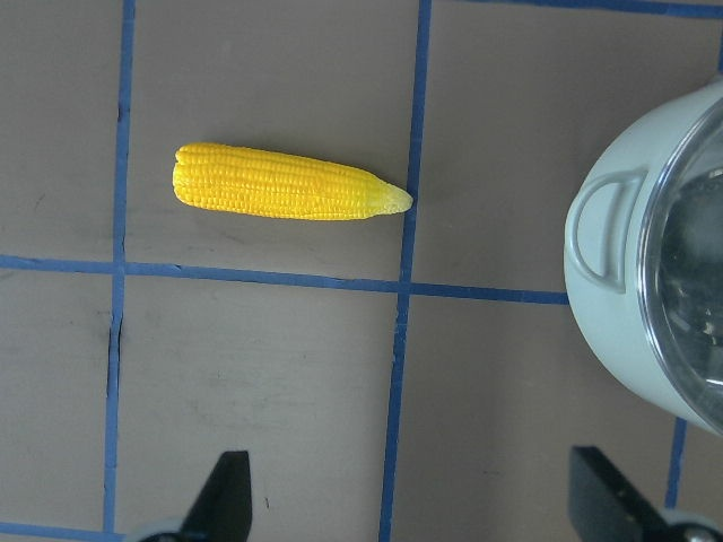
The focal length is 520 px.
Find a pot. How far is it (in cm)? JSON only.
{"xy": [644, 226], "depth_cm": 29.1}
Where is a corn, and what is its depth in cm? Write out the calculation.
Position in the image: (217, 177)
Opposite edges: (173, 171), (412, 201)
Span in pixels = √((412 − 173)² + (201 − 171)²) = 241 px
Actual span ≈ 17.9 cm
Depth = focal length × actual span ÷ span in pixels = 520 × 17.9 ÷ 241 = 38.6 cm
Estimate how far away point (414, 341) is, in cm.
43.4
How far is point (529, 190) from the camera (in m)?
0.423
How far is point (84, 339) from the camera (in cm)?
44.0
